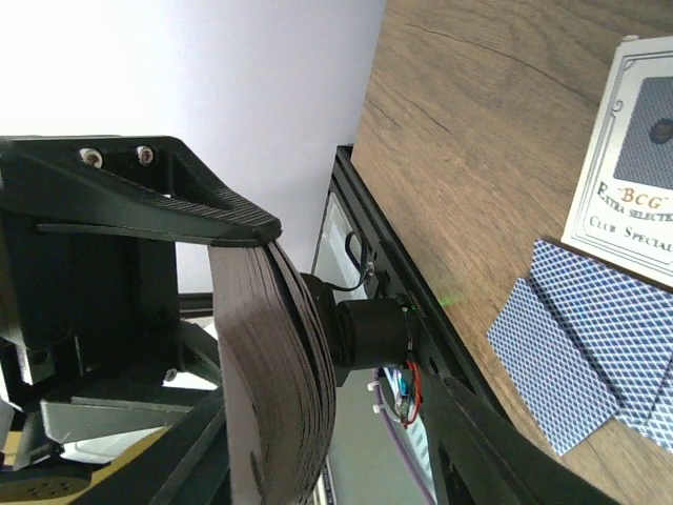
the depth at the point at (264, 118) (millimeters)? approx. 534 millimeters
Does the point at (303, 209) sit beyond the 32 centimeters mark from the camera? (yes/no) yes
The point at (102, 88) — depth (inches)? approx. 18.2 inches
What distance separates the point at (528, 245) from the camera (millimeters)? approx. 248 millimeters
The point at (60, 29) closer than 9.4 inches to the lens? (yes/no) no
